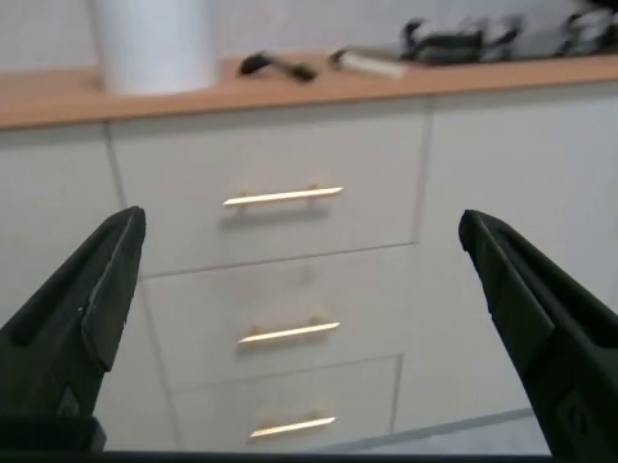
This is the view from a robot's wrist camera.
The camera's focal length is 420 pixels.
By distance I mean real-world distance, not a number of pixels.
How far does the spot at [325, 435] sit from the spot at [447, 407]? approximately 27.8 cm
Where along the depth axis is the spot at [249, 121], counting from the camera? approximately 52.1 cm
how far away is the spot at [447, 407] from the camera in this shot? approximately 95.0 cm
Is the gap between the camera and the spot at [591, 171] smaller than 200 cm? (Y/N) Y
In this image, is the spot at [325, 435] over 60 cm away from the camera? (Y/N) Y
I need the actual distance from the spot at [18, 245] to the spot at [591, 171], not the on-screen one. approximately 86.2 cm
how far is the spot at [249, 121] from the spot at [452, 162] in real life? approximately 30.9 cm
